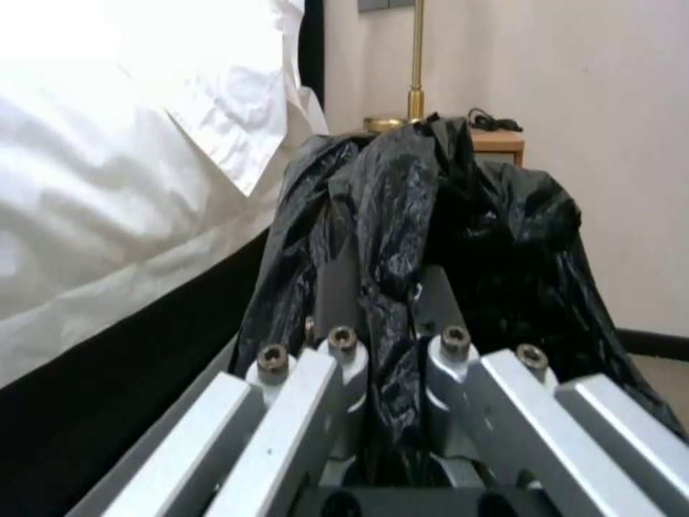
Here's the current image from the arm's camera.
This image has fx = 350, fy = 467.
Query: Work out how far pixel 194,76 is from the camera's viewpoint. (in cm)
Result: The depth is 42.5 cm.
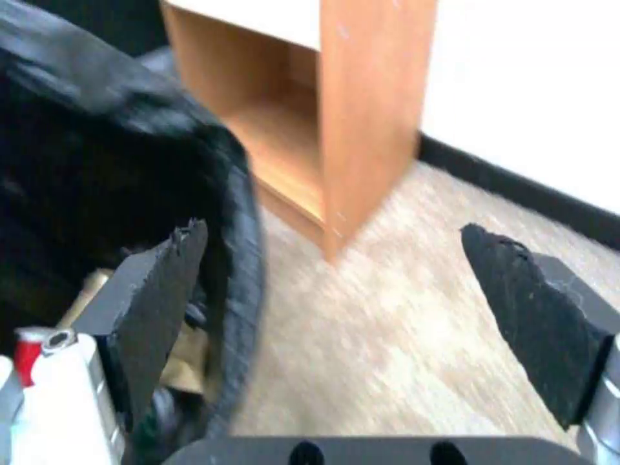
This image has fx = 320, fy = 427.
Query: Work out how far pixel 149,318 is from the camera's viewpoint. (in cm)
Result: The depth is 8.9 cm.
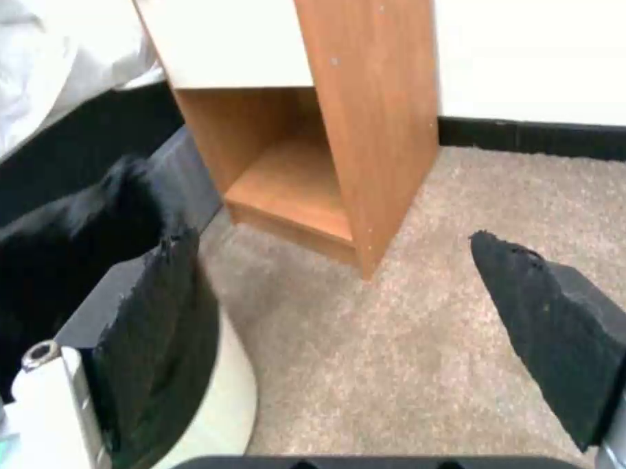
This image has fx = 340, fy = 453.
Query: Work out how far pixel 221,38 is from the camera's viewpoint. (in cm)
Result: The depth is 48.8 cm.
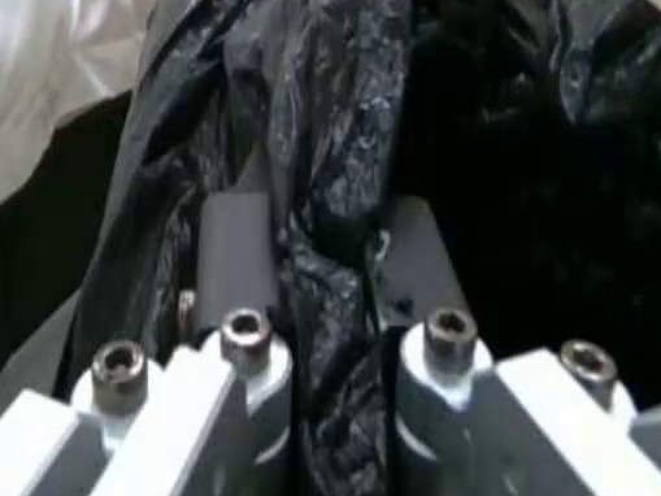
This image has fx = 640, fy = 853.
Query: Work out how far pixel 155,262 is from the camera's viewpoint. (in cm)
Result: The depth is 13.3 cm.
